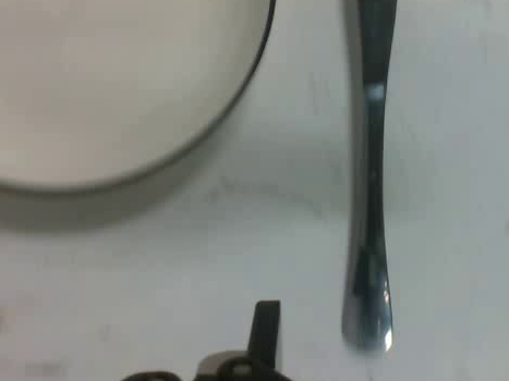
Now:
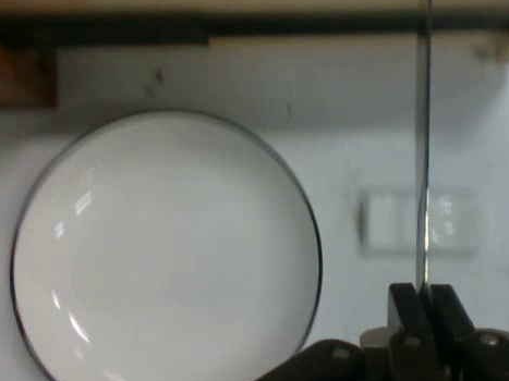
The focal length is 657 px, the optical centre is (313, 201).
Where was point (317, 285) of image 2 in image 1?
[270, 1]
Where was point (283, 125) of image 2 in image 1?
out of view
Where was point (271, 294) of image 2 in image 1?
[209, 29]
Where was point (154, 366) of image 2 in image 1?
[48, 122]
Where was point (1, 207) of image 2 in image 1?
out of view
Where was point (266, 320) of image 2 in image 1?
[202, 64]
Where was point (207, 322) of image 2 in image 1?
[121, 67]
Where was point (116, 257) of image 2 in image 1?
out of view
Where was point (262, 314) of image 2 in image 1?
[196, 56]
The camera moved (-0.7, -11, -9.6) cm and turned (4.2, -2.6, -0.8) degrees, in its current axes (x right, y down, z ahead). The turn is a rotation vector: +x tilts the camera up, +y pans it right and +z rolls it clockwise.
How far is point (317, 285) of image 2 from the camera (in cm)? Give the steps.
Match in image 1: (270, 1)
Lens distortion: small
With the camera's turn undone = (270, 1) rotated by (-4.2, 2.6, 0.8) degrees = (303, 53)
Parallax in y = 53 − 285 = -232 px
Pixels from centre = 53 − 201 = -148 px
Depth = (focal length × move down − pixels from centre × move ahead) / parallax = (657 × (-11) − (-148) × (-9.6)) / (-232) = (-7227 − 1420.8) / (-232) = -8647.8 / (-232) = 37.3 cm
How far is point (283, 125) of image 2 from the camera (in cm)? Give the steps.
Match in image 1: out of view, so can't triangulate
Estimated depth ≈ 40.9 cm
